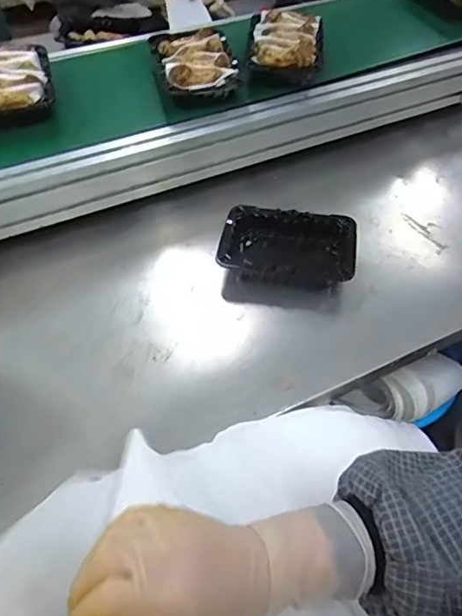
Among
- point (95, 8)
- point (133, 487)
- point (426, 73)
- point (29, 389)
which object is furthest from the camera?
point (95, 8)

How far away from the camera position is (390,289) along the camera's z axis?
0.70 metres

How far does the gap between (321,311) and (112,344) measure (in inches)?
10.98

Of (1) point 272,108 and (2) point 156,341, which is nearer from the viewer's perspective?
(2) point 156,341

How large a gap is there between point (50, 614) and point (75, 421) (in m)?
0.28

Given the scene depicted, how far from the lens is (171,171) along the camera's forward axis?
29.85 inches

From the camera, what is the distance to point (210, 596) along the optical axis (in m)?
0.31

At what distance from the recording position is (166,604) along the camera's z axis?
11.72 inches

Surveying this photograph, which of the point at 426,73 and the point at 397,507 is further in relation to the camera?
the point at 426,73

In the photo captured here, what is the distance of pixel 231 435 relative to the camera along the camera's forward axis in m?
0.55

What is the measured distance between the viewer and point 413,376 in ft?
2.68

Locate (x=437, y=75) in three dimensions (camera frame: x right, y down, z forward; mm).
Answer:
(384, -433, 897)

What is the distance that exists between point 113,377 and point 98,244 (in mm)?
234

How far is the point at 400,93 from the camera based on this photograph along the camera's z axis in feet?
2.88

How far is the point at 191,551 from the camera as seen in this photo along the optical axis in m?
0.32

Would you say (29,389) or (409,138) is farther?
(409,138)

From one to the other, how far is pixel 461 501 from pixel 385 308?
0.35 metres

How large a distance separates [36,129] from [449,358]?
762 mm

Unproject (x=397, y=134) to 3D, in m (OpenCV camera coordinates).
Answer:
(0.319, -0.331, 0.933)

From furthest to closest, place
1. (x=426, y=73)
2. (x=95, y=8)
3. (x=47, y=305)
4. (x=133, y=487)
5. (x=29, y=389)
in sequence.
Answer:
(x=95, y=8)
(x=426, y=73)
(x=47, y=305)
(x=29, y=389)
(x=133, y=487)

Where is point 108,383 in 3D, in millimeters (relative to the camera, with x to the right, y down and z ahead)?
(-151, 92, 637)

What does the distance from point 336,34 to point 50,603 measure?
1.16m

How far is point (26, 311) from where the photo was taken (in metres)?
0.73
